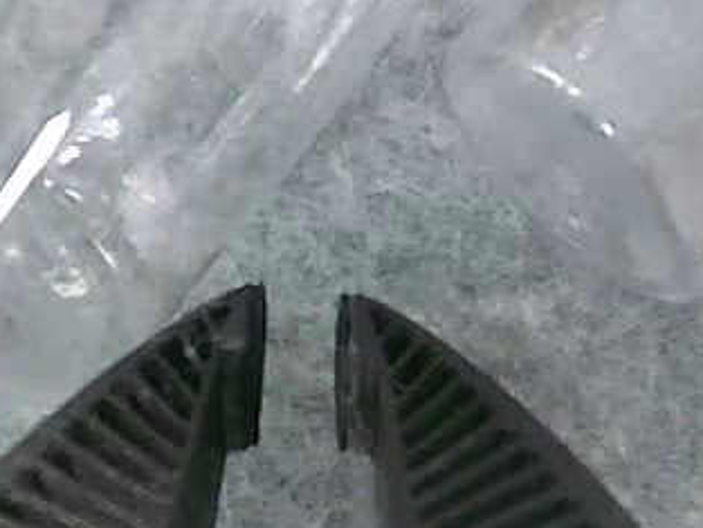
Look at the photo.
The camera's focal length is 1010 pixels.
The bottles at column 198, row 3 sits 13.7 cm from the camera.
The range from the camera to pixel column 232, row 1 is 13.7 cm.
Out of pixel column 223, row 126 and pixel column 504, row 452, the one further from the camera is pixel column 223, row 126.
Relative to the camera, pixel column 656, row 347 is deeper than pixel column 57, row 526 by 5.1 cm.
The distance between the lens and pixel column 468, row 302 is 14.2 cm.
